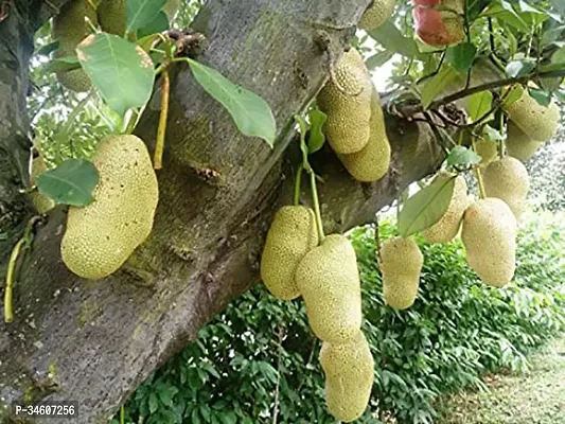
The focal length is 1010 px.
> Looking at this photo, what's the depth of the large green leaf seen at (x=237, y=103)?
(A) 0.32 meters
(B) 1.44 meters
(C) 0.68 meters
B
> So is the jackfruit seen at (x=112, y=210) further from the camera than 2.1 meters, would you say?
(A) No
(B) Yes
A
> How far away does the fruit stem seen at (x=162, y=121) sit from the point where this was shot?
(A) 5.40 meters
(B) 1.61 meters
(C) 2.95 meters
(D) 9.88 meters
B
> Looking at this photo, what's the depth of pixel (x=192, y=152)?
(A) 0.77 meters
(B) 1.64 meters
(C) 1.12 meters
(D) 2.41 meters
B
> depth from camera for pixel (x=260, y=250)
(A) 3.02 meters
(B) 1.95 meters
B
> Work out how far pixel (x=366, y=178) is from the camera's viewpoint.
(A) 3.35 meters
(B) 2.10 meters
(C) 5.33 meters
B
